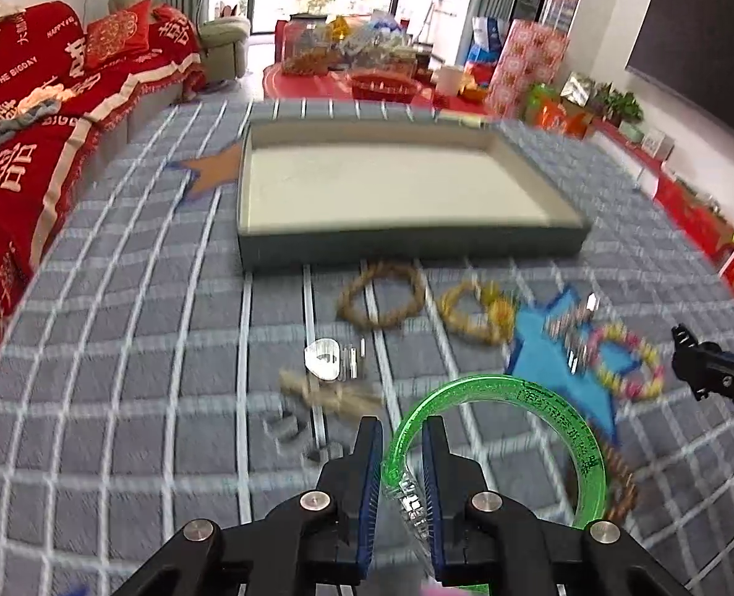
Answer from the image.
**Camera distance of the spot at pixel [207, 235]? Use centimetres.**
Maybe 27.7cm.

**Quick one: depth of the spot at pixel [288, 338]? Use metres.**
Somewhere near 0.217m.

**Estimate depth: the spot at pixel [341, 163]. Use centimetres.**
Approximately 36.8cm.

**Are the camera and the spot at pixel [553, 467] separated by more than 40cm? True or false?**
False

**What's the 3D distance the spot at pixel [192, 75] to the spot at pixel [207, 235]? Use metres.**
About 2.199m apart.

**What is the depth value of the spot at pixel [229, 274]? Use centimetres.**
Its depth is about 24.9cm.

